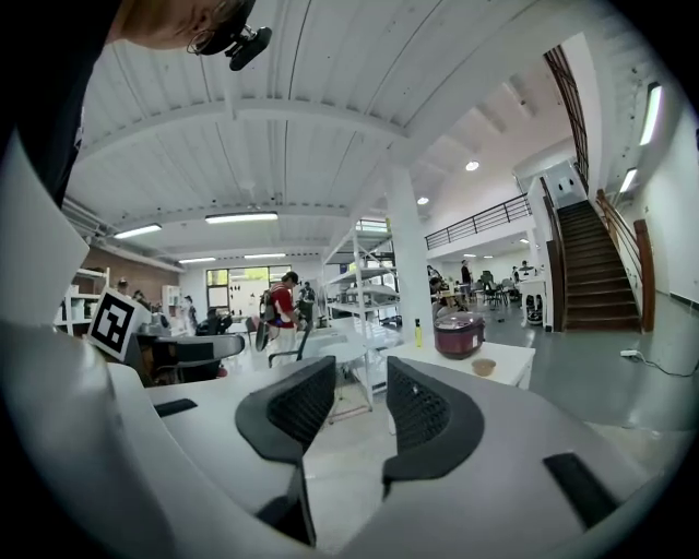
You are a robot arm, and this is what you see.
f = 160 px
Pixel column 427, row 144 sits 1.34 meters from the camera.
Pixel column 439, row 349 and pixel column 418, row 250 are 1.08 meters apart.
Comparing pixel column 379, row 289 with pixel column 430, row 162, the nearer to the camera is pixel column 379, row 289.
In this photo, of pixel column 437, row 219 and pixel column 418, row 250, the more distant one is pixel column 437, row 219.
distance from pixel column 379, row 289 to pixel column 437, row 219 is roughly 7.60 meters
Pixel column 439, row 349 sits 0.82 meters from the camera.
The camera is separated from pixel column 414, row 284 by 1.59 meters.
